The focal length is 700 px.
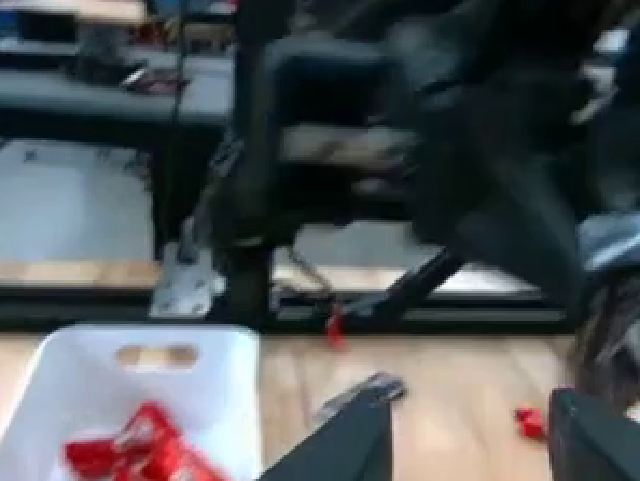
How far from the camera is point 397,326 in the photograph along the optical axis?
2.268ft

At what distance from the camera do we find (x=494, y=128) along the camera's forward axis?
21.7 cm

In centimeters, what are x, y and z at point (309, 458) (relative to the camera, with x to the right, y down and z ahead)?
(-0.1, 2.5, 7.9)

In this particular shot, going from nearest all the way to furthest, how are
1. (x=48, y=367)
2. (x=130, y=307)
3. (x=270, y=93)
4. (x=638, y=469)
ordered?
1. (x=638, y=469)
2. (x=270, y=93)
3. (x=48, y=367)
4. (x=130, y=307)

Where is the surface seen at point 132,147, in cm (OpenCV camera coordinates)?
(-24.3, -12.0, 97.2)

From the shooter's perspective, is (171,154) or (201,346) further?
(171,154)

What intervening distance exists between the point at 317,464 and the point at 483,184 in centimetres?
16.4

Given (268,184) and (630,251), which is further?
(268,184)

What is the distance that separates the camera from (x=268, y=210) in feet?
0.779

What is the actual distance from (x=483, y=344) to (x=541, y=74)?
0.479 metres

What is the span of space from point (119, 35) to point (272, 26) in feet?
2.019

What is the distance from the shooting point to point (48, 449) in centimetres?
45.1

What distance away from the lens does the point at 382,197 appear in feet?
0.813

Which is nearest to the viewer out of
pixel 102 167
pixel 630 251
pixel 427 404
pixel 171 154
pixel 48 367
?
pixel 630 251

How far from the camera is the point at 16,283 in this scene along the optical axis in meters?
0.712

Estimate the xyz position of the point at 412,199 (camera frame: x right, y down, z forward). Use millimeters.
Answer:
(31, -14, 234)

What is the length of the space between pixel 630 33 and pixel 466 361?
339 millimetres

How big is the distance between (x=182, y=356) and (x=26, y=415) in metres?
0.119

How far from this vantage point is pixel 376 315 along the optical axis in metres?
0.686

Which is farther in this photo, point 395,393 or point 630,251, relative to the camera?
point 395,393

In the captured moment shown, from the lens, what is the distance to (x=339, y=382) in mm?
604

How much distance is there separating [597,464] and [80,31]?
1160 millimetres

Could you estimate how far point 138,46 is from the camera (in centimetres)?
110.5
